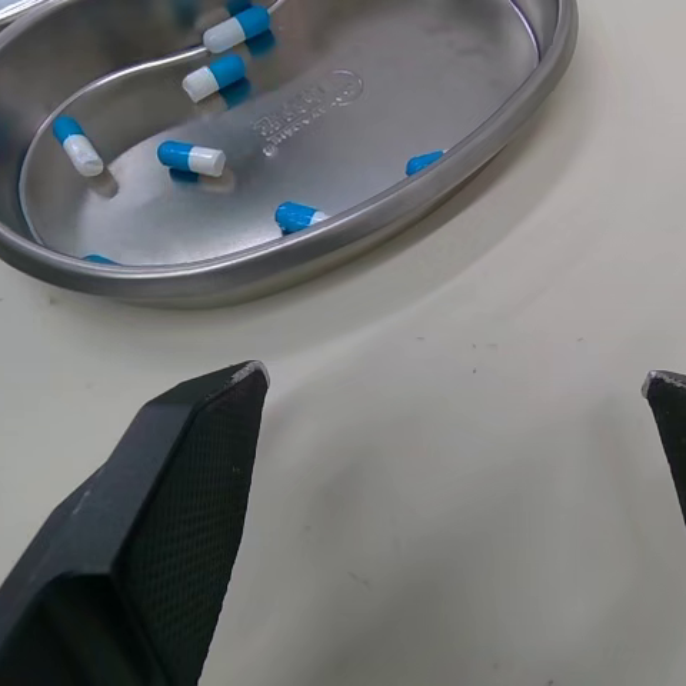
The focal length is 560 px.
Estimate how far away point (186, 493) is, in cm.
6.6
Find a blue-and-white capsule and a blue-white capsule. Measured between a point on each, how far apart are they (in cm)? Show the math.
Blue-and-white capsule: pixel (67, 132), depth ≈ 15.8 cm
Blue-white capsule: pixel (179, 156), depth ≈ 15.7 cm
Gap across the image ≈ 3.4 cm
Depth gap = 15.8 - 15.7 = 0.1 cm
Straight-line distance = √(gap across the image² + depth gap²) = √(3.4² + 0.1²) = 3.4 cm
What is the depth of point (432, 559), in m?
0.11
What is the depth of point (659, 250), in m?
0.15
